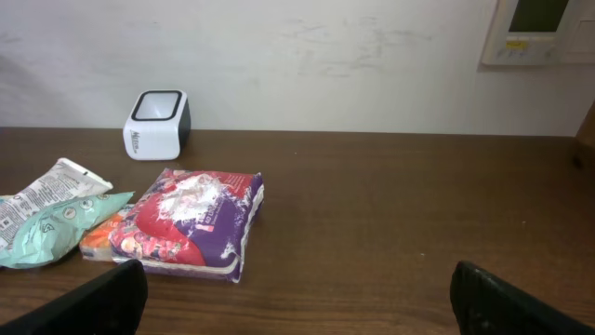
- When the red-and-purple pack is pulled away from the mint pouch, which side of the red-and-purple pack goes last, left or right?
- Left.
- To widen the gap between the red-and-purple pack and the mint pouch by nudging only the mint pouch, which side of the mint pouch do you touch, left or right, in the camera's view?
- Right.
